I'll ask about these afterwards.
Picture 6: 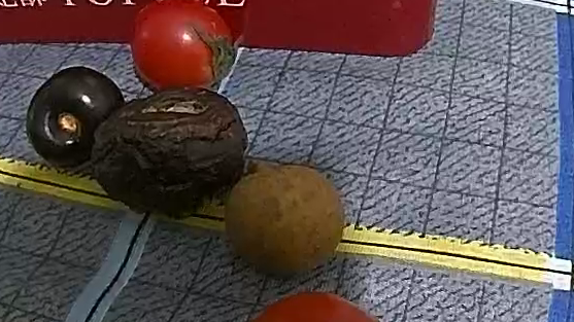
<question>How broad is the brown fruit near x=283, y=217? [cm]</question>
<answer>2.6 centimetres</answer>
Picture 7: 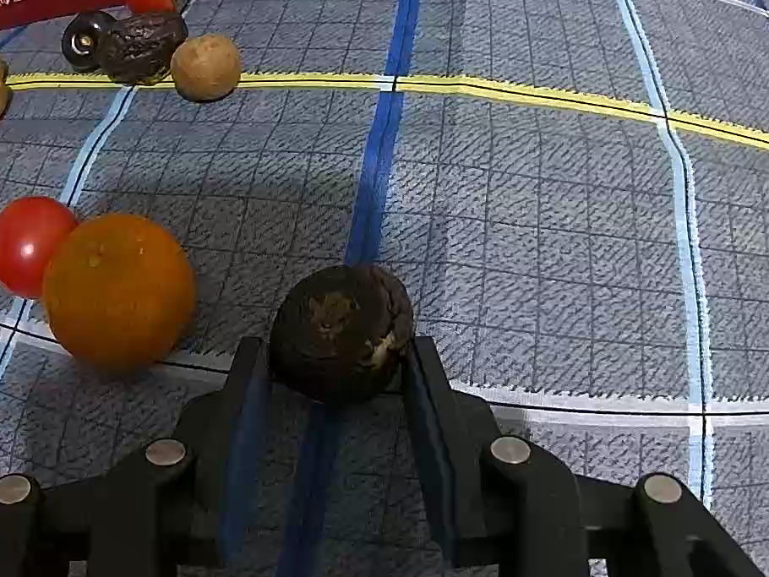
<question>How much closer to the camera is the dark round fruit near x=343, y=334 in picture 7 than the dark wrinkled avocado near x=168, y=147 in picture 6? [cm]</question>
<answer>2.3 centimetres</answer>
